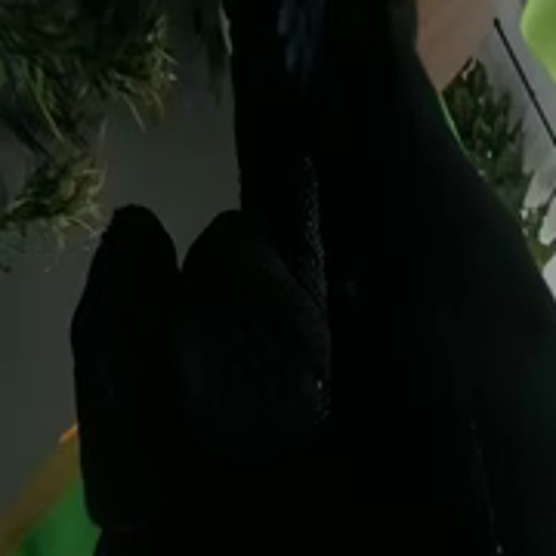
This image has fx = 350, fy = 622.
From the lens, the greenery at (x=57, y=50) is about 9 cm away.
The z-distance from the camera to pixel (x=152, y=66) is 11 cm.
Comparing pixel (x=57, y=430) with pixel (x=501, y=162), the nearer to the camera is pixel (x=57, y=430).
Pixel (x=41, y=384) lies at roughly 21 cm from the camera.
